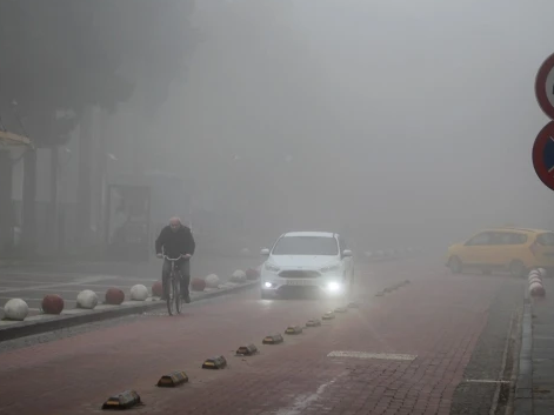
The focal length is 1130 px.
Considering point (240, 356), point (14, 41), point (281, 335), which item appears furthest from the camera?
point (14, 41)

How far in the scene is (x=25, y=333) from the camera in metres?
16.2

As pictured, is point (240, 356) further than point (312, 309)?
No

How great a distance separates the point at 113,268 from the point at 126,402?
28.3m

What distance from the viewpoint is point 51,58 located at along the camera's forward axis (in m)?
39.0

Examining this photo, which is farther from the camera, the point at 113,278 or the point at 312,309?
the point at 113,278

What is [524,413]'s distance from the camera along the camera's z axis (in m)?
8.99

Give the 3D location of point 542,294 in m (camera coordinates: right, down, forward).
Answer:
(6.13, 2.01, 25.84)

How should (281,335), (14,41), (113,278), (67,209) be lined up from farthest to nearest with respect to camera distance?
(67,209)
(14,41)
(113,278)
(281,335)

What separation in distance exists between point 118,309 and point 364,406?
10765 millimetres

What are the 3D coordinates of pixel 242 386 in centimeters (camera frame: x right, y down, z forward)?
(-33, 172, 1092)

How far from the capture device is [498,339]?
16.7 m

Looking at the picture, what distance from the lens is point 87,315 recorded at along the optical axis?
60.8 ft

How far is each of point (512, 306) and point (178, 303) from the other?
801 cm

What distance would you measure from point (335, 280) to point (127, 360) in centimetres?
1228

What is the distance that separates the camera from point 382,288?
97.4 ft

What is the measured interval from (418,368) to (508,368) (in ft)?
4.04

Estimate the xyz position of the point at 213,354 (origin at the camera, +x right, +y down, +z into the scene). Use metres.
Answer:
(-0.77, 1.79, 13.81)

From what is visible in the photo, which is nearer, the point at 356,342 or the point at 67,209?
the point at 356,342

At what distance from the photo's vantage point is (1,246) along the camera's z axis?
39904 mm

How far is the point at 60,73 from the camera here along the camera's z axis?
39.6 m

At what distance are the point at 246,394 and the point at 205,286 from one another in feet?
54.9

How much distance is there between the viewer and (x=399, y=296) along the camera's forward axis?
26.1 m
